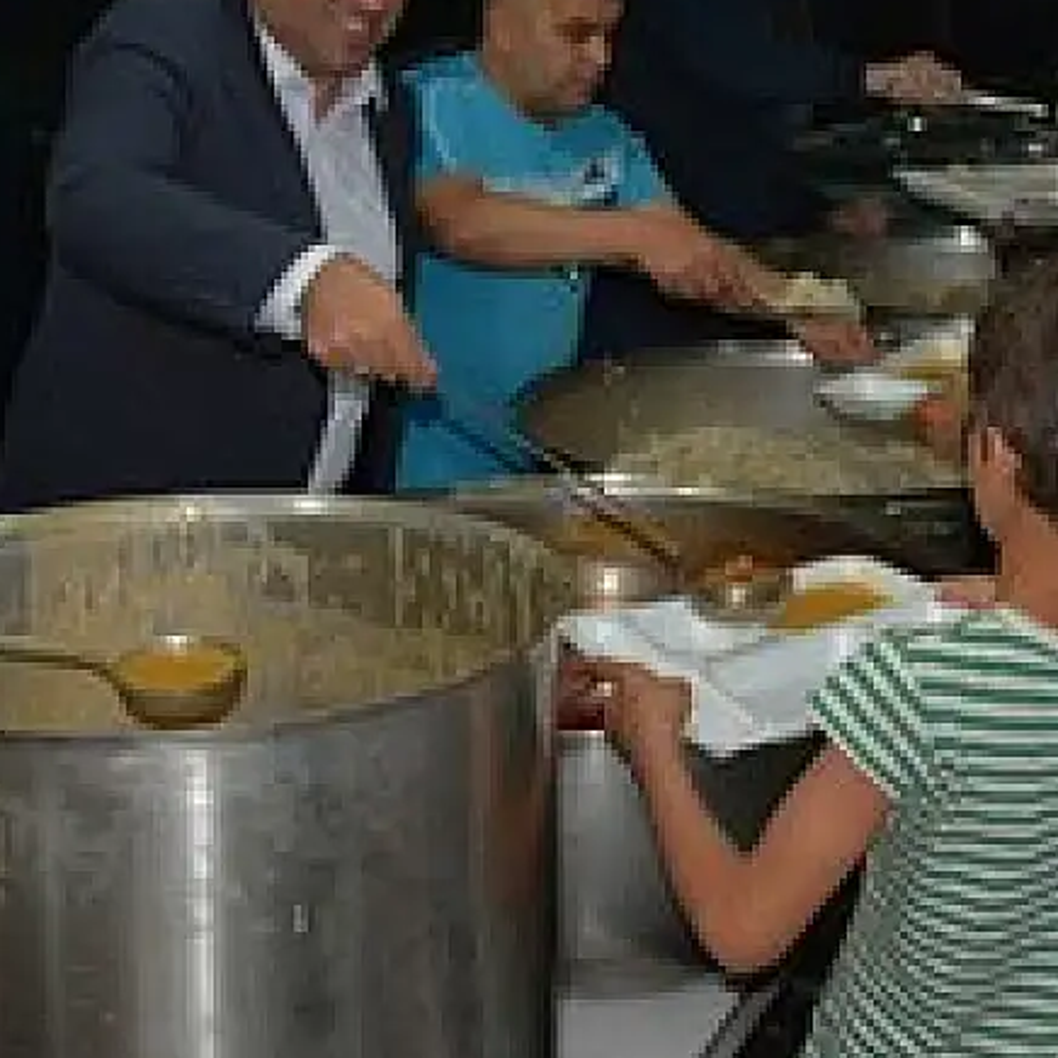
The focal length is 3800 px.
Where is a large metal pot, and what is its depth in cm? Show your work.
Pixel: (590, 770)
Edges: (617, 991), (687, 491)
Apparent span = sqrt((687 - 617)^2 + (991 - 491)^2) = 505 px
Physical span ≈ 42.0 cm
Distance = focal length * physical span / apparent span = 3800 * 42.0 / 505 = 316.0 cm
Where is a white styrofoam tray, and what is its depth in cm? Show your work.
Pixel: (755, 656)
Edges: (573, 649), (957, 612)
Apparent span = sqrt((957 - 573)^2 + (649 - 612)^2) = 386 px
Physical span ≈ 31.3 cm
Distance = focal length * physical span / apparent span = 3800 * 31.3 / 386 = 308.1 cm
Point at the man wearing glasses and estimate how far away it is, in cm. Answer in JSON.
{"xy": [239, 212], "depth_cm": 342.5}
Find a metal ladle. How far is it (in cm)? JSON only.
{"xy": [134, 670], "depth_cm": 287.6}
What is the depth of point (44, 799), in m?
2.512
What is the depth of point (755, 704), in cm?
304.6
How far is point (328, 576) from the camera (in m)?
3.061
